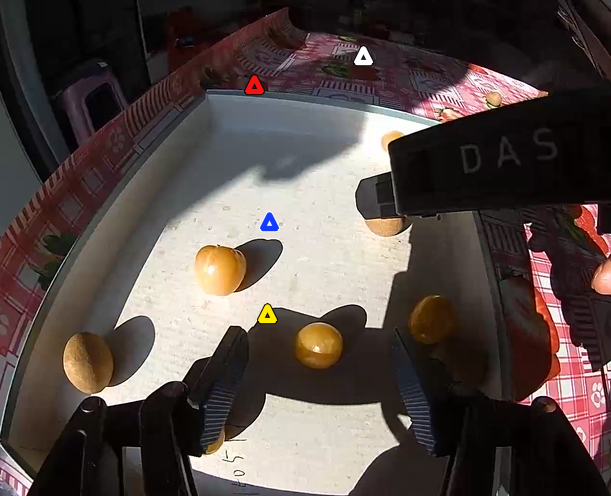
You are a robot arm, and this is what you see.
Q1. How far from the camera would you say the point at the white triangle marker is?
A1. 43.9 cm

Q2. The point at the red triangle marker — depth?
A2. 32.3 cm

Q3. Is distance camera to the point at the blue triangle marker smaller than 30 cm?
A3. Yes

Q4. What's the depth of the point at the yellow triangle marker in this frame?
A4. 14.1 cm

